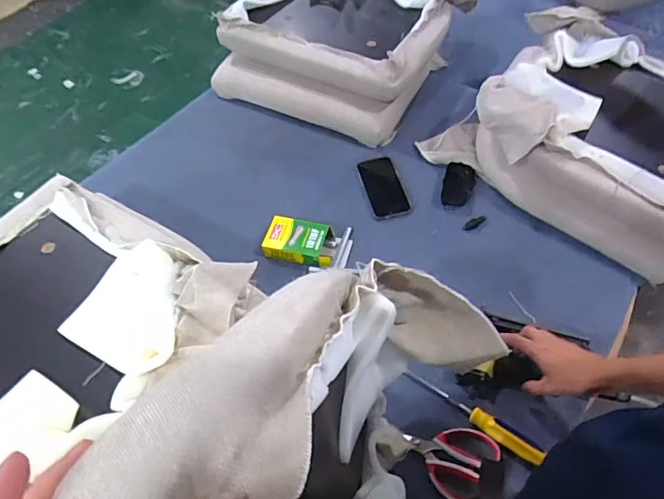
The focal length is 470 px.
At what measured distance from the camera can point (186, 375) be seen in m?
0.246

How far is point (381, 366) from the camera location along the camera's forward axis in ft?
1.813

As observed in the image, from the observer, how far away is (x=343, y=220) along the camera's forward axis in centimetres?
93.4

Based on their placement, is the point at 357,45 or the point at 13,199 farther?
the point at 13,199

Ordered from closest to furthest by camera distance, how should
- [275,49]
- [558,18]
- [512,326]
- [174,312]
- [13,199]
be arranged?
[174,312] < [512,326] < [558,18] < [275,49] < [13,199]

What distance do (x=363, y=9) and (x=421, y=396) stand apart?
88.8 cm

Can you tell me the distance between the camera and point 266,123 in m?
1.116

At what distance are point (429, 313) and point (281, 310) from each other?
0.260m

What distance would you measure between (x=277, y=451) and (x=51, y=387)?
52.8 centimetres

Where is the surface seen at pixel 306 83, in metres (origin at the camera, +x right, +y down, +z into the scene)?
(-0.055, -0.366, 1.065)

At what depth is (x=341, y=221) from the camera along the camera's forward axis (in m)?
0.935

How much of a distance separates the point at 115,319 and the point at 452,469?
517mm

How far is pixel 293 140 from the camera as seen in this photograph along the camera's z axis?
107.5 centimetres

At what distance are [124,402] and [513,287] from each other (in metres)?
0.634

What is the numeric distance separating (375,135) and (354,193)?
154mm

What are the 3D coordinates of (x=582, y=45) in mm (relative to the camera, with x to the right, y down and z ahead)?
(491, -400, 913)

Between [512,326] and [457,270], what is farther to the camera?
[457,270]

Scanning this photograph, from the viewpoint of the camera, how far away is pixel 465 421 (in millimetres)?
691

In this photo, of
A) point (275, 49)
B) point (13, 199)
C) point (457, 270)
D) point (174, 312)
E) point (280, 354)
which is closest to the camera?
point (280, 354)

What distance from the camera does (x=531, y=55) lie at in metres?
0.921

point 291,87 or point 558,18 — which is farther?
point 291,87

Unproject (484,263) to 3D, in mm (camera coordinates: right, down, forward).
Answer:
(283, 27, 859)

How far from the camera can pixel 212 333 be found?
2.147 feet
